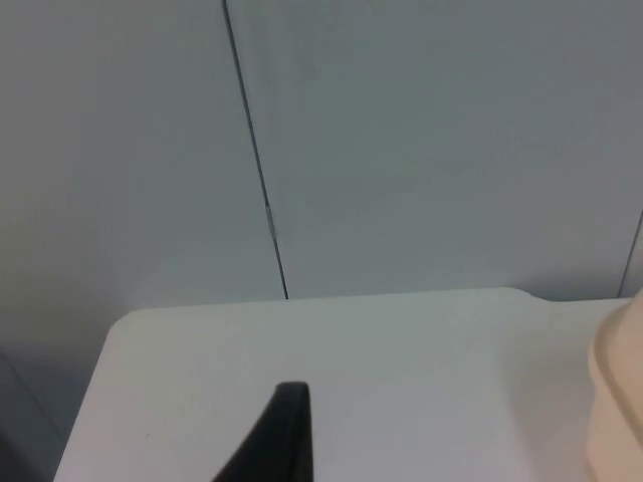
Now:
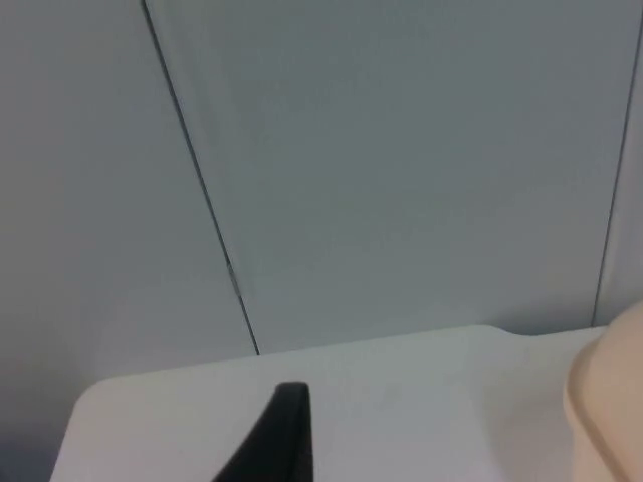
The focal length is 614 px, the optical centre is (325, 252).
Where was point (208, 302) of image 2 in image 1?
[244, 242]
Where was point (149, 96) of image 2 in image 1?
[205, 30]
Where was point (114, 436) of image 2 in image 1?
[145, 362]
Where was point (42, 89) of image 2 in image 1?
[102, 15]
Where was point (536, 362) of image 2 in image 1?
[560, 326]
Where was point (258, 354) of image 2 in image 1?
[286, 298]
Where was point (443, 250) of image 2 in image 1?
[479, 209]
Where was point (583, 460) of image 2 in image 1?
[602, 418]
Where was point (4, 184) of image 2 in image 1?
[58, 108]
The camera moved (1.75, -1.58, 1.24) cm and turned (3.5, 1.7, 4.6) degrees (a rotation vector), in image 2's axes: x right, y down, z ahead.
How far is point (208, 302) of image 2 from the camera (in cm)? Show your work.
Match in image 1: (244, 242)
Lens distortion: small
With the camera's turn undone = (244, 242) rotated by (-3.5, -1.7, -4.6) degrees = (226, 287)
Shift in x = 226 - 208 = 18 px
Pixels from centre = 226 - 325 = -99 px
Depth = (focal length * move right - pixels from centre * move ahead) / shift = (614 * 1.75 - (-99) * 1.24) / 18 = (1074.5 - (-122.76)) / 18 = 1197.26 / 18 = 66.5 cm
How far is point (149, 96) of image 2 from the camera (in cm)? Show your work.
Match in image 1: (205, 30)
Lens distortion: small
With the camera's turn undone = (205, 30) rotated by (-3.5, -1.7, -4.6) degrees = (173, 81)
Shift in x = 173 - 149 = 24 px
Pixels from centre = 173 - 325 = -152 px
Depth = (focal length * move right - pixels from centre * move ahead) / shift = (614 * 1.75 - (-152) * 1.24) / 24 = (1074.5 - (-188.48)) / 24 = 1262.98 / 24 = 52.6 cm
